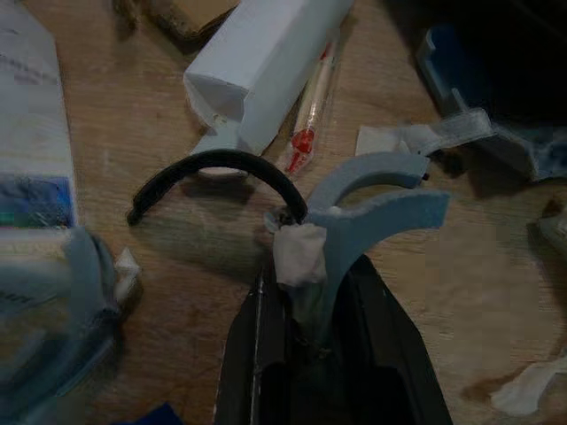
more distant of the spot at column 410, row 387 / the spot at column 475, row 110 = spot at column 475, row 110
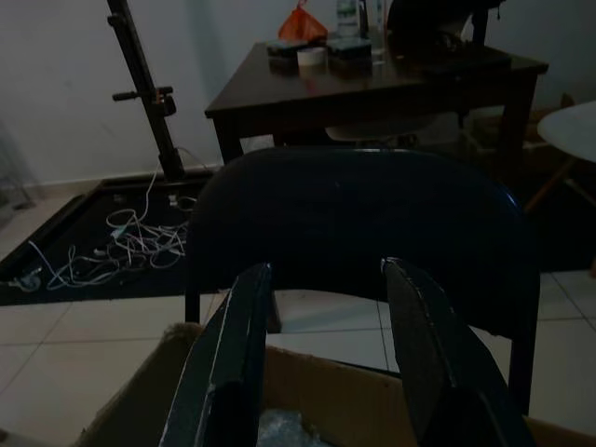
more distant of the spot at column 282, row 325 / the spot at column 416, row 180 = spot at column 282, row 325
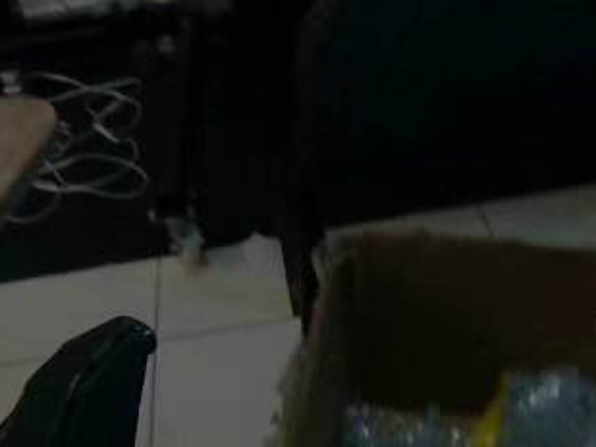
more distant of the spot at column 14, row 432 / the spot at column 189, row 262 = spot at column 189, row 262
